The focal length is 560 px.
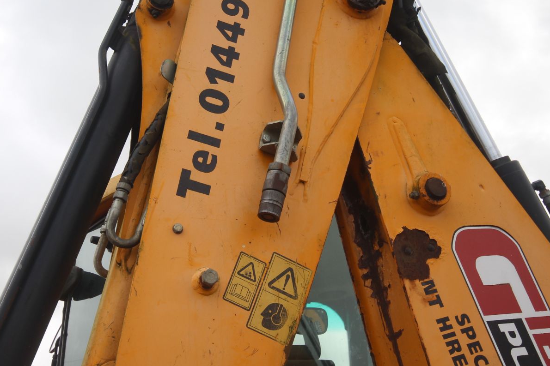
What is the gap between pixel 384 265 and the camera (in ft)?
4.93

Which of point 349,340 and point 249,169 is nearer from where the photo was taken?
point 249,169

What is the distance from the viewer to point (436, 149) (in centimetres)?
166

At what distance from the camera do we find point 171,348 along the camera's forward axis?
1169 mm

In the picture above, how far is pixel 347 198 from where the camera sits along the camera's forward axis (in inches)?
63.5

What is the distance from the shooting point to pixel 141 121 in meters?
1.53

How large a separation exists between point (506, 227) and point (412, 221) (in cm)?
30

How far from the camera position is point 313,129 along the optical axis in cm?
149

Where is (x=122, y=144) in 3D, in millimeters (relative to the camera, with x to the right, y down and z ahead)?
(-460, -116, 1658)

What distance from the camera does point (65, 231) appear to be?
1482 mm

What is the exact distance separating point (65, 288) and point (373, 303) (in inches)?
35.5

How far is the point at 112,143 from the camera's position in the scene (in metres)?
1.61

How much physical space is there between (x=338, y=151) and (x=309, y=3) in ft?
1.60

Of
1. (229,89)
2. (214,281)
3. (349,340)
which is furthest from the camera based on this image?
(349,340)

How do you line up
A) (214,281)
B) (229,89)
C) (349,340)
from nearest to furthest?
(214,281) < (229,89) < (349,340)

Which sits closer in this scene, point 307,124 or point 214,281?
point 214,281

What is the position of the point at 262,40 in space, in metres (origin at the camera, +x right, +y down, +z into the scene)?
(-0.04, -0.40, 1.57)

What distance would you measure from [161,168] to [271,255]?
333 mm

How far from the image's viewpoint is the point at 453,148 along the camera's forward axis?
5.52 feet

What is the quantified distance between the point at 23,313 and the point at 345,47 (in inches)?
44.8

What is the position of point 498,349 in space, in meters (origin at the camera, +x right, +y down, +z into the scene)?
(0.54, 0.40, 1.43)

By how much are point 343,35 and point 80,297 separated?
52.3 inches
